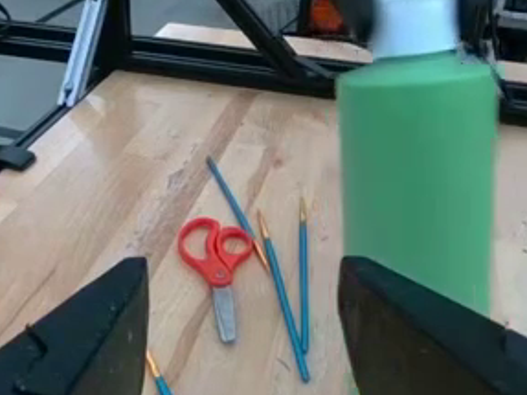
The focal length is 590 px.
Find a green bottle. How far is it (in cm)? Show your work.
Location: (415, 100)
Opposite edges: (342, 146), (494, 146)
Size in the image = 494 - 342 = 152 px
Actual size ≈ 4.7 cm
Depth = focal length · actual size / size in the image = 590 · 4.7 / 152 = 18.2 cm
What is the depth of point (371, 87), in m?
0.182
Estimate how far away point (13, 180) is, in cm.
53.6
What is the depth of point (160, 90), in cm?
69.3
